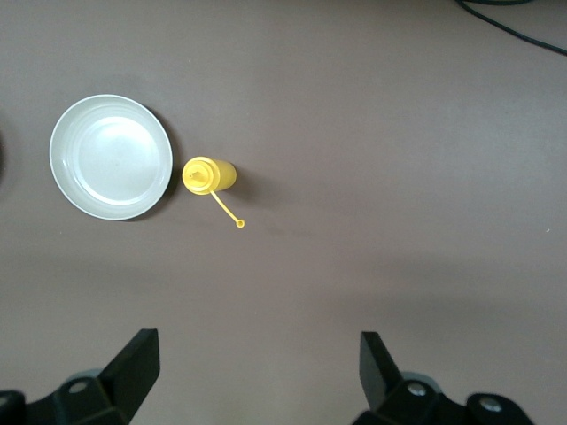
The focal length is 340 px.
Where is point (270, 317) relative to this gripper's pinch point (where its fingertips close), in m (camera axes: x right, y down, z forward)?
(-0.015, 0.122, 0.436)

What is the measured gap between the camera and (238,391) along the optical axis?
0.62 meters

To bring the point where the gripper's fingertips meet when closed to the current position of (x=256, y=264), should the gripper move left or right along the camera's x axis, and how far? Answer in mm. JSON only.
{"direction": "left", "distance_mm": 39}

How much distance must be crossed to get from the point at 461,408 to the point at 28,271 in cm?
71.2

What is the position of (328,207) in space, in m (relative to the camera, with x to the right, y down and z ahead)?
(0.071, -0.010, 0.570)

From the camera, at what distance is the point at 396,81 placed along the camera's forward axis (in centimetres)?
54.3

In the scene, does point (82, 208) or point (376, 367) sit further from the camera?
point (82, 208)

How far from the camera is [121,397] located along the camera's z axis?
0.381 ft

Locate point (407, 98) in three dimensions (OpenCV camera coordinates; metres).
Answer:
(0.194, -0.185, 0.547)

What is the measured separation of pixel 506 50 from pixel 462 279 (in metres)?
0.38

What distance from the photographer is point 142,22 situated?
54.1cm

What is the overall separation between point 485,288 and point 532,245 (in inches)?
4.16

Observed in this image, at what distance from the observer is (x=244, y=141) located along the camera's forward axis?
1.836 feet

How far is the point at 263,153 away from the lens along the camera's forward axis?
0.56 metres

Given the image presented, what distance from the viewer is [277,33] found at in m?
0.54

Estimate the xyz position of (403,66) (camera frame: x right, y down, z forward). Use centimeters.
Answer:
(18.7, -23.4, 54.1)

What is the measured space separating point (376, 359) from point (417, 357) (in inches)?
21.94

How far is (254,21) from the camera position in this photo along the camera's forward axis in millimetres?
537

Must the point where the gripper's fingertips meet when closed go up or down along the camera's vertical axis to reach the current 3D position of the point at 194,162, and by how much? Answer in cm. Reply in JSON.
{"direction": "up", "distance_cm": 12.3}

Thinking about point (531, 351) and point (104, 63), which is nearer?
point (104, 63)

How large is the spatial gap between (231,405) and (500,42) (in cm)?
76.4

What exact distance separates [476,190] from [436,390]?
538 millimetres

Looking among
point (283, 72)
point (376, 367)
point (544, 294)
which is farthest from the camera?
point (544, 294)

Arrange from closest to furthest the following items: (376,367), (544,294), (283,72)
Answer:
(376,367) → (283,72) → (544,294)

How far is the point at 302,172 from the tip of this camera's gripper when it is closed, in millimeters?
421

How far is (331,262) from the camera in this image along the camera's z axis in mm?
583

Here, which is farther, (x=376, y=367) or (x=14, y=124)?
(x=14, y=124)
